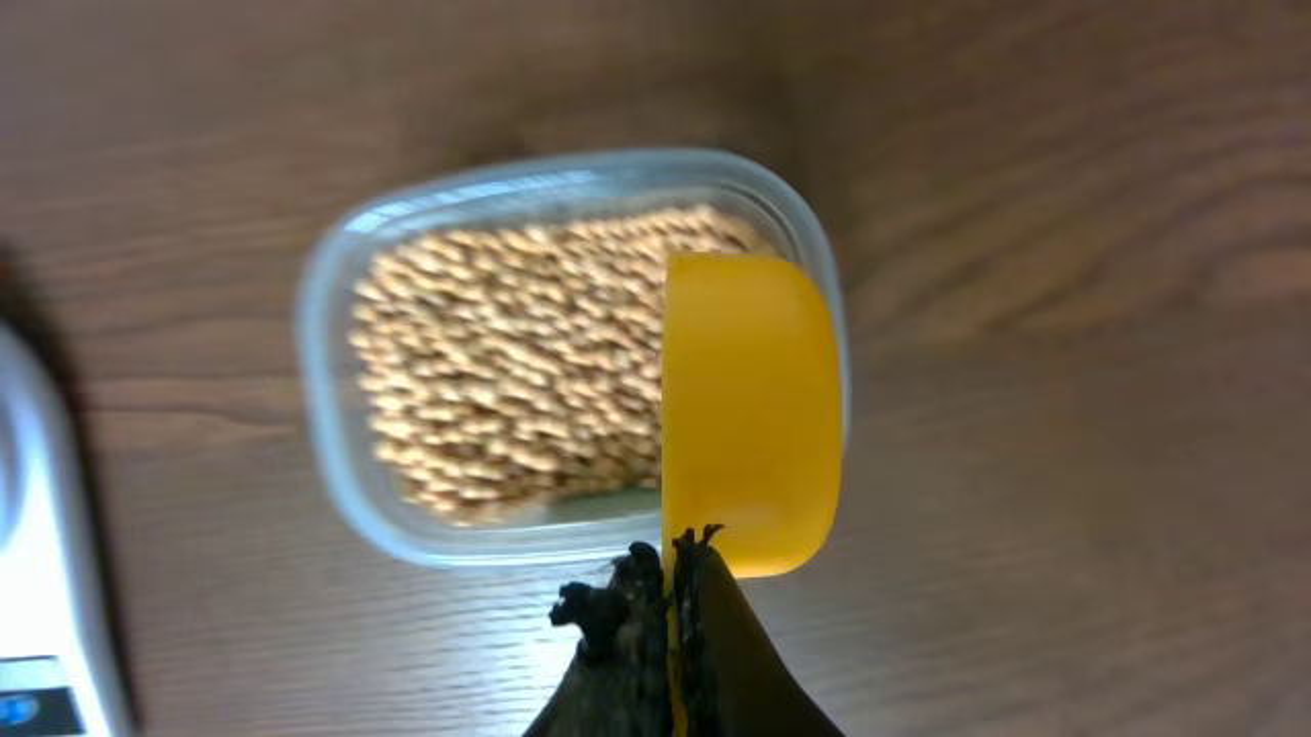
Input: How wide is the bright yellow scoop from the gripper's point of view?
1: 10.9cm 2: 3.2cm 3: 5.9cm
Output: 2
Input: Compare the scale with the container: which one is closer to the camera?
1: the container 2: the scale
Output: 1
